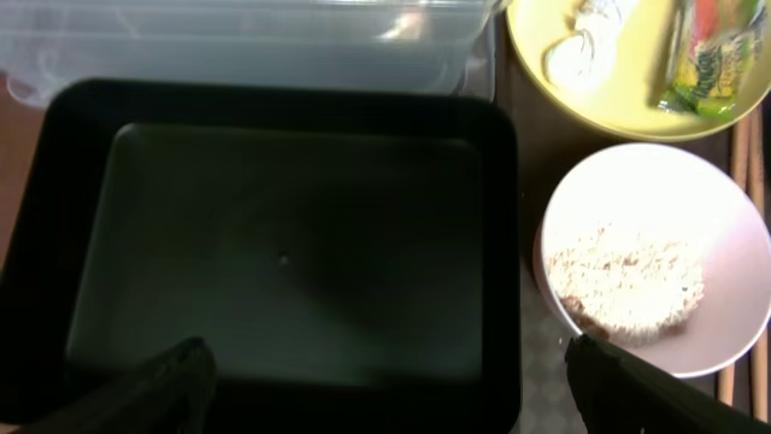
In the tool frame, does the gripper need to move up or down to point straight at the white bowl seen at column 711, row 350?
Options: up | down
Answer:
down
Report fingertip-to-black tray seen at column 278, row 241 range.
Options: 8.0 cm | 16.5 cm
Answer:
16.5 cm
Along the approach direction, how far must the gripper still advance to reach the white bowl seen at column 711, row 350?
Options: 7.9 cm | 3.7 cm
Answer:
7.9 cm
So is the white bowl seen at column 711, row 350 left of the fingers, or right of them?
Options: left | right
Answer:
right
